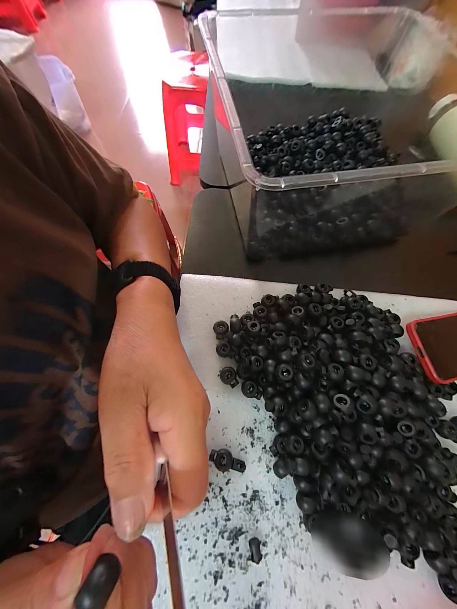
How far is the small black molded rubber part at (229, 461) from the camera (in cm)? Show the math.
Edges: (209, 460), (244, 461)
Real size ≈ 3.4 cm
Size in pixels = √((244 − 209)² + (461 − 460)²) = 35 px
Focal length ≈ 220 px
Depth = focal length × real size ÷ size in pixels = 220 × 3.4 ÷ 35 = 21.4 cm
